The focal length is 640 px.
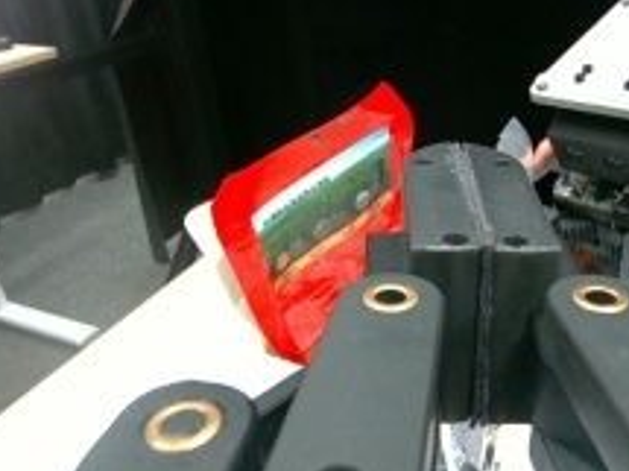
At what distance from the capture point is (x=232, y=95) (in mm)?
1493

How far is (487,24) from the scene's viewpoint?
0.973 metres

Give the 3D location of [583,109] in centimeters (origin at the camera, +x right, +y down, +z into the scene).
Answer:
(11.2, -5.3, 25.1)

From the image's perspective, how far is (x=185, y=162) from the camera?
1.620 metres

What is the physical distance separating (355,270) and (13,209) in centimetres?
228.7

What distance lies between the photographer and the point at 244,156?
1.571 m

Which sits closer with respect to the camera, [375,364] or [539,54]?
[375,364]

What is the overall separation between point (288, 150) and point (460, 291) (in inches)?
11.82

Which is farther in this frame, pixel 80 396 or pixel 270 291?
pixel 80 396

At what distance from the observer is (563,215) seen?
27.8 centimetres

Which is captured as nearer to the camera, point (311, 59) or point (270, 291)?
point (270, 291)

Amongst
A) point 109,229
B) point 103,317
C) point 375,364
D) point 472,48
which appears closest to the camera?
point 375,364

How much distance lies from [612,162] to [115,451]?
0.815 feet

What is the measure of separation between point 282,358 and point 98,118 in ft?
7.964

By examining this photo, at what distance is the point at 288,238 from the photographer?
0.407 metres

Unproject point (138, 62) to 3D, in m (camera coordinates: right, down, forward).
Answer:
(-0.377, -0.380, 1.465)

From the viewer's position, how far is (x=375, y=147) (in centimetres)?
42.3

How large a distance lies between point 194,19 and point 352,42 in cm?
41.3

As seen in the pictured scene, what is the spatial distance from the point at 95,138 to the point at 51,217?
394mm

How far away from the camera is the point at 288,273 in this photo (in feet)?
1.387

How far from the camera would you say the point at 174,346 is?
579 mm

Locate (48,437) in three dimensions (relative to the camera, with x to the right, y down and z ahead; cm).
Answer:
(-19.4, 15.0, 50.9)

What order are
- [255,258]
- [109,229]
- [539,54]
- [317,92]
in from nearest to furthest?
[255,258] → [539,54] → [317,92] → [109,229]
